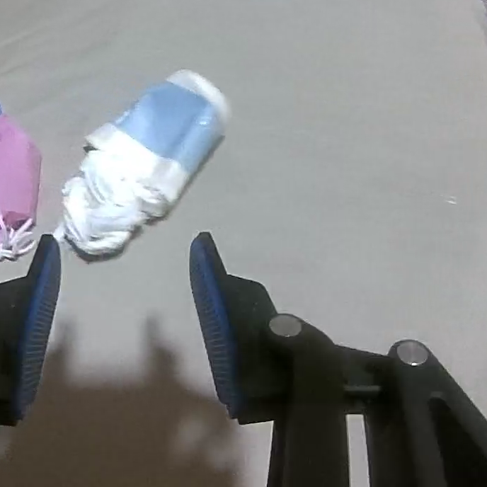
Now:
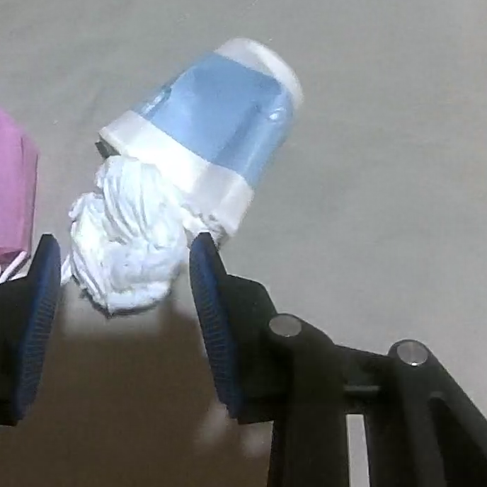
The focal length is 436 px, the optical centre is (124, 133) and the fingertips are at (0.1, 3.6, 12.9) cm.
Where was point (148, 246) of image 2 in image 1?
[112, 205]
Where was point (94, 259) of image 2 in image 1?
[78, 218]
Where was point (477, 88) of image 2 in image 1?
[407, 102]
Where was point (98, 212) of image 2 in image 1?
[81, 187]
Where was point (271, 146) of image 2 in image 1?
[202, 143]
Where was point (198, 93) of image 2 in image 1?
[154, 109]
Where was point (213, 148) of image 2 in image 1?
[162, 146]
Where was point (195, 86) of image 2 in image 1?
[152, 104]
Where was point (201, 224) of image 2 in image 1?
[149, 194]
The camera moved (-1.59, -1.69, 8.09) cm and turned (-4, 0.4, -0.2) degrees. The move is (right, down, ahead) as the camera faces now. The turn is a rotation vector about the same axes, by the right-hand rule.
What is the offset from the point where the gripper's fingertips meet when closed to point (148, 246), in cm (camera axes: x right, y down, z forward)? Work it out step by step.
Match in image 1: (112, 205)
Lens distortion: small
Corrected for the turn = (112, 205) rotated by (4, -0.4, 0.2) degrees = (109, 174)
Parallax in y = 174 − 246 = -72 px
Pixels from centre = 174 − 133 = 41 px
Depth = (focal length × move down − pixels from centre × move ahead) / parallax = (436 × (-1.69) − 41 × 8.09) / (-72) = (-736.84 − 331.69) / (-72) = -1068.53 / (-72) = 14.8 cm
Right of the camera = (x − centre x) × depth / focal length = (148 − 124) × 14.8 / 436 = 0.8 cm
Down from the camera = (y − centre y) × depth / focal length = (246 − 133) × 14.8 / 436 = 3.8 cm
From the fingertips = (right, down, depth) − fingertips = (0.8, 3.8, 14.8) − (0.1, 3.6, 12.9) = (0.7, 0.2, 1.9) cm
Would the fingertips close on that exact spot? no
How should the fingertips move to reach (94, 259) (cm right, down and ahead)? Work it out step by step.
Match in image 1: (78, 218)
Lens distortion: small
Corrected for the turn = (78, 218) rotated by (4, -0.4, 0.2) degrees = (75, 187)
Parallax in y = 187 − 259 = -72 px
Pixels from centre = 187 − 133 = 54 px
Depth = (focal length × move down − pixels from centre × move ahead) / parallax = (436 × (-1.69) − 54 × 8.09) / (-72) = (-736.84 − 436.86) / (-72) = -1173.7 / (-72) = 16.3 cm
Right of the camera = (x − centre x) × depth / focal length = (94 − 124) × 16.3 / 436 = -1.1 cm
Down from the camera = (y − centre y) × depth / focal length = (259 − 133) × 16.3 / 436 = 4.7 cm
From the fingertips = (right, down, depth) − fingertips = (-1.1, 4.7, 16.3) − (0.1, 3.6, 12.9) = (-1.2, 1.1, 3.4) cm
Would the fingertips close on that exact spot? no
